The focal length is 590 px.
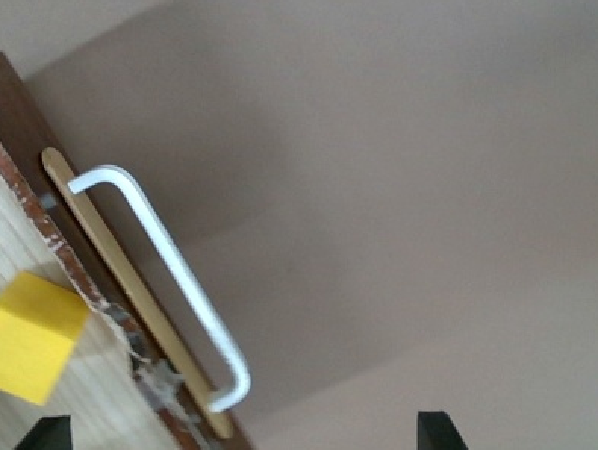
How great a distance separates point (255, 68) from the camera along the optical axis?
43.3 cm

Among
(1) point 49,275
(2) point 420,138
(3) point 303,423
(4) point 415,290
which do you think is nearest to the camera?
(1) point 49,275

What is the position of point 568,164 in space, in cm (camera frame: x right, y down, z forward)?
(21.6, -4.9, 47.2)

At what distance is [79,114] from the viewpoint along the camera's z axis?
0.44m

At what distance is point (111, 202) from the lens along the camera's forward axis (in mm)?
462

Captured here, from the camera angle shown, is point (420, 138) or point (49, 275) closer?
point (49, 275)

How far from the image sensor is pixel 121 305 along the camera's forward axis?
0.31 metres

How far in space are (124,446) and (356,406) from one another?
227mm

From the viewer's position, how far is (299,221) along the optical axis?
0.48 meters

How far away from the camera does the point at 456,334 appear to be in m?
0.52

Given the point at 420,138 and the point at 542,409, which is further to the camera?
the point at 542,409

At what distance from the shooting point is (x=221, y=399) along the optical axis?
36.1 centimetres

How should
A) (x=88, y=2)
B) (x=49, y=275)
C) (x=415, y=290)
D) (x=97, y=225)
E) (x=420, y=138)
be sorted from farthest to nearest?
(x=415, y=290) > (x=420, y=138) > (x=88, y=2) > (x=49, y=275) > (x=97, y=225)

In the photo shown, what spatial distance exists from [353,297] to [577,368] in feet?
0.73

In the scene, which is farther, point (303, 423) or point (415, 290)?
point (303, 423)

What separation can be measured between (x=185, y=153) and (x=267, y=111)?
72 mm

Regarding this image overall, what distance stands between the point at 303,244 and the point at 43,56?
0.24 meters

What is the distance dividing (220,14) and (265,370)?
0.30 meters

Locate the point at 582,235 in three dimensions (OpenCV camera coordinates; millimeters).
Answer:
(237, 9, 494)

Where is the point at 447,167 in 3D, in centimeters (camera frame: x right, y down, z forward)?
(11.8, -4.6, 46.7)

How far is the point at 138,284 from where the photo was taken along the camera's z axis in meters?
0.34

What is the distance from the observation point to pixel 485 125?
457 millimetres

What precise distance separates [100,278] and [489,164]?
0.31 meters
